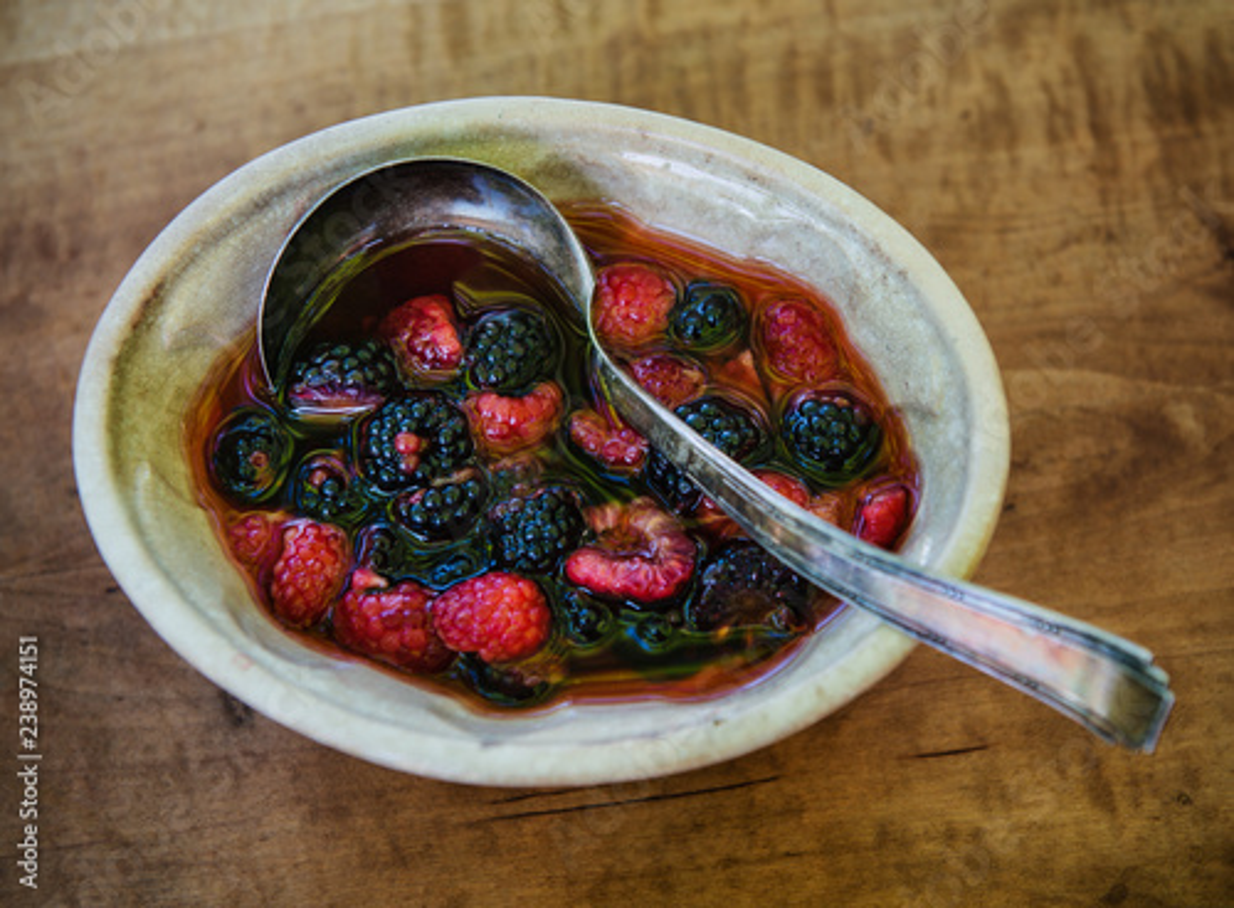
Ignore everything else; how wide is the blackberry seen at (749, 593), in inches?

0.8 inches

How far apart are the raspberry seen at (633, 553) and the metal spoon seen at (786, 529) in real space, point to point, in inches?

1.6 inches

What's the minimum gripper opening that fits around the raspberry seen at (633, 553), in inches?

0.8 inches

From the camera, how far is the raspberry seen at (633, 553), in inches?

12.4 inches

